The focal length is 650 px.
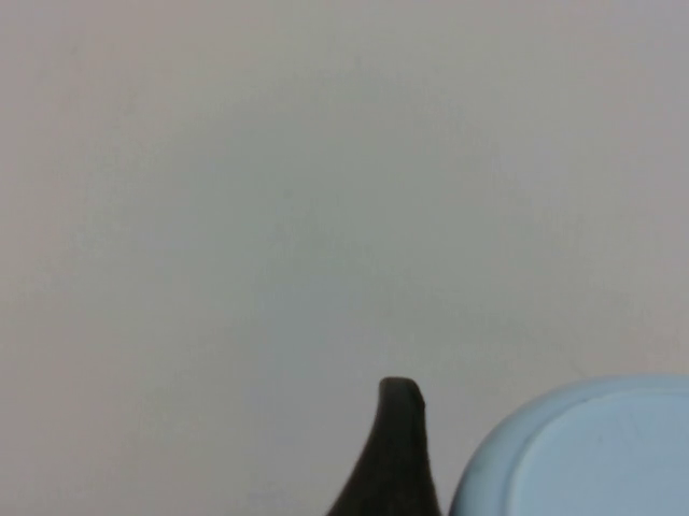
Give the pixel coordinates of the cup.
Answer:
(587,457)

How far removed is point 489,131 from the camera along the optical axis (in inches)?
14.17

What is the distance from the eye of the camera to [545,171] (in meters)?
0.357

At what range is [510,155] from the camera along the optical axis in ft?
1.177

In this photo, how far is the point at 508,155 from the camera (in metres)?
0.359
